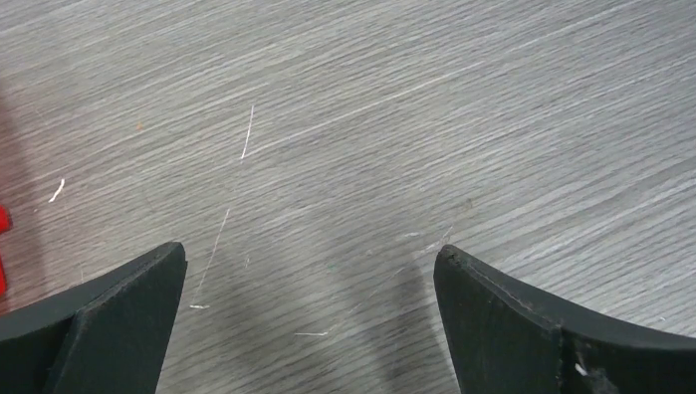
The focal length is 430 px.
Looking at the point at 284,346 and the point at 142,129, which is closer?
the point at 284,346

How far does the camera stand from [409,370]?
0.164 m

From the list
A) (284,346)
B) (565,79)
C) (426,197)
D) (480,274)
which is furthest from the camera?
(565,79)

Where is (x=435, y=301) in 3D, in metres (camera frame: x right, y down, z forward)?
(0.034, 0.042, 0.174)

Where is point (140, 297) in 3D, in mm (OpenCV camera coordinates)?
(-55, 27, 109)

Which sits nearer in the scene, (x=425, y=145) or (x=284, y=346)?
(x=284, y=346)

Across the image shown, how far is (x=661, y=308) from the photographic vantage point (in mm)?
173

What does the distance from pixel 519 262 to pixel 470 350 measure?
7.2 cm

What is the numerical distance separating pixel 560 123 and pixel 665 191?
5.0 centimetres

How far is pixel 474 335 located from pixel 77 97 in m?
0.211

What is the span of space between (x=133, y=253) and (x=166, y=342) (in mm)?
65

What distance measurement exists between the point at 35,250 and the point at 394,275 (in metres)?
0.157

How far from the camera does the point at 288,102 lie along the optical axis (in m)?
0.205

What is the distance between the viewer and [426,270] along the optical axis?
17.8cm

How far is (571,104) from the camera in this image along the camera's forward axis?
204 millimetres

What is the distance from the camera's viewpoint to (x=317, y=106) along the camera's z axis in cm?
20.4

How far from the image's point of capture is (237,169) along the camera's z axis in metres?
0.193

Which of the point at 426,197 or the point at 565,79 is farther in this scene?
the point at 565,79

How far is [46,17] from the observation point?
224 mm

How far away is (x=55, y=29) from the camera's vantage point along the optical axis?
8.70 inches

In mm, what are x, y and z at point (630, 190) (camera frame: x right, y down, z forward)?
(119, -3, 190)

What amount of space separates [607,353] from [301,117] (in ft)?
0.529

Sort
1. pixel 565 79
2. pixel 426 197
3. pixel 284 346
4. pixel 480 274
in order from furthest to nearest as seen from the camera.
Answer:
pixel 565 79, pixel 426 197, pixel 284 346, pixel 480 274
